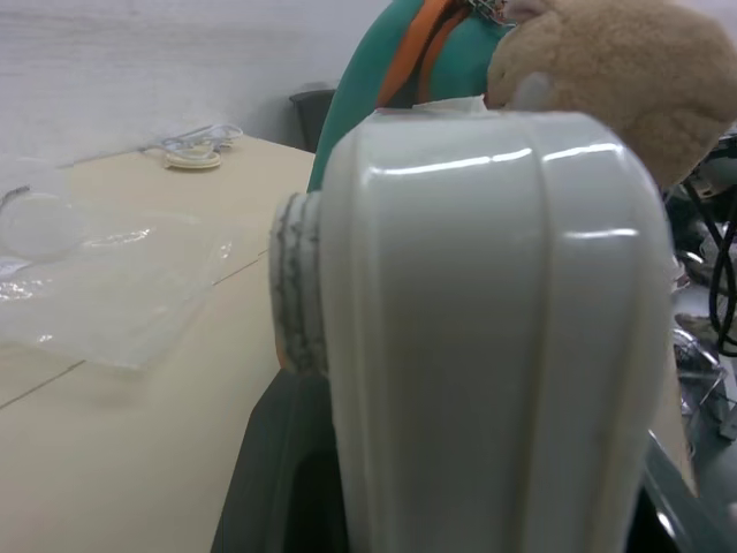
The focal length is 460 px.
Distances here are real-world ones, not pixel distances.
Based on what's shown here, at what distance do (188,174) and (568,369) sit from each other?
70.6cm

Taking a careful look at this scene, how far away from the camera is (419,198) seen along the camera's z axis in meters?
0.05

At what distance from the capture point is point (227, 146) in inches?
31.27

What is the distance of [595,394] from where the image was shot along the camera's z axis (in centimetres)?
5.5

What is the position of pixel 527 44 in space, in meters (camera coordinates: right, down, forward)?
(0.050, -0.073, 0.141)

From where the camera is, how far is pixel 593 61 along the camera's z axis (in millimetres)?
138

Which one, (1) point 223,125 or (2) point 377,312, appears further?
(1) point 223,125

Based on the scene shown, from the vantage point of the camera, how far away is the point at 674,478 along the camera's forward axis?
0.06m

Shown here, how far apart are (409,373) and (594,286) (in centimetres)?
2.4

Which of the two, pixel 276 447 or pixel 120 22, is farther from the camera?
pixel 120 22

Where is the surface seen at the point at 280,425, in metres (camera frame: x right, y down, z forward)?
(-0.012, 0.021, 0.064)

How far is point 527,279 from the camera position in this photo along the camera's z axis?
0.05m

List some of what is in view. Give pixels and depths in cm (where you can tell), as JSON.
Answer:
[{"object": "white box", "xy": [484, 334], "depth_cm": 5.4}, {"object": "backpack", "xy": [369, 93]}]

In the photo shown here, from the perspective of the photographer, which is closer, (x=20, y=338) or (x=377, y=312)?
(x=377, y=312)

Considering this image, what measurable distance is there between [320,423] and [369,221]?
29mm

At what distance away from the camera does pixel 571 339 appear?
53 mm

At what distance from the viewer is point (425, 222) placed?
0.175 ft

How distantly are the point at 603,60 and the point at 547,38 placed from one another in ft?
0.06
